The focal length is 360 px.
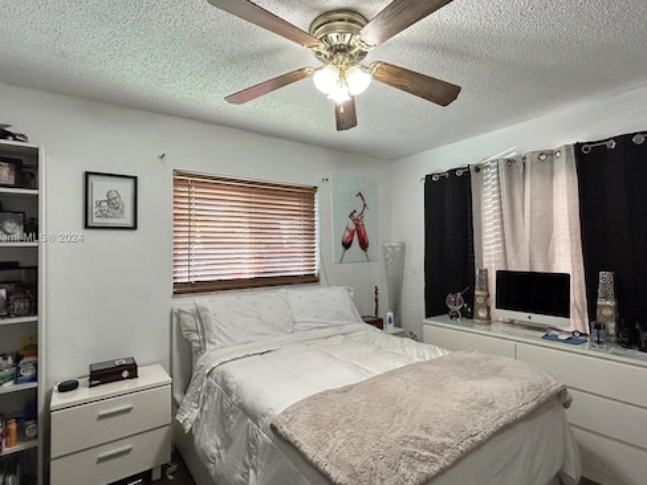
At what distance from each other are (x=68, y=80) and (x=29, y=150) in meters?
0.46

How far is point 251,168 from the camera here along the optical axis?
312 centimetres

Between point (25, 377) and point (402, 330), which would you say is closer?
point (25, 377)

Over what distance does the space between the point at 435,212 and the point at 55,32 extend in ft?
9.89

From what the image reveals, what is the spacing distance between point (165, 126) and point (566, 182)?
9.85 ft

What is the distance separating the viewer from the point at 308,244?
3.49 metres

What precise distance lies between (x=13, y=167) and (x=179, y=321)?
53.2 inches

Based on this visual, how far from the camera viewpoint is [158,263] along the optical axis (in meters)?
2.68

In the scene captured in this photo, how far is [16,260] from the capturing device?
7.20 ft

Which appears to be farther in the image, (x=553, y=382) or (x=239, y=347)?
(x=239, y=347)

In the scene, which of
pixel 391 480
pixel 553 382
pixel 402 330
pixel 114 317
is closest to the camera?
pixel 391 480

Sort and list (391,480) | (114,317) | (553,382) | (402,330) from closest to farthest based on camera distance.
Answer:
(391,480) → (553,382) → (114,317) → (402,330)

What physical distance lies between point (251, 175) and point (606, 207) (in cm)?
268

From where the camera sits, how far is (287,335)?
264 cm

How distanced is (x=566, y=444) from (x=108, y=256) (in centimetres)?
292

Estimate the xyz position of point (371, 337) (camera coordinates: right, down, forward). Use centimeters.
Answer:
(37, 71, 269)

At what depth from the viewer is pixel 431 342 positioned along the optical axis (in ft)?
10.1

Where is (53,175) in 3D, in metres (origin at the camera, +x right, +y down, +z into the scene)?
(-1.70, -0.43, 2.34)

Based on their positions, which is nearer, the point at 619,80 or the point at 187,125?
the point at 619,80

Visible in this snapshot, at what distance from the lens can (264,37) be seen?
1.70 metres

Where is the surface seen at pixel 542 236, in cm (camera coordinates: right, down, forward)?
(170, -5, 269)

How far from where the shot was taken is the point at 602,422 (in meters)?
2.07

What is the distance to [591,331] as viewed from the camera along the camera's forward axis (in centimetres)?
227
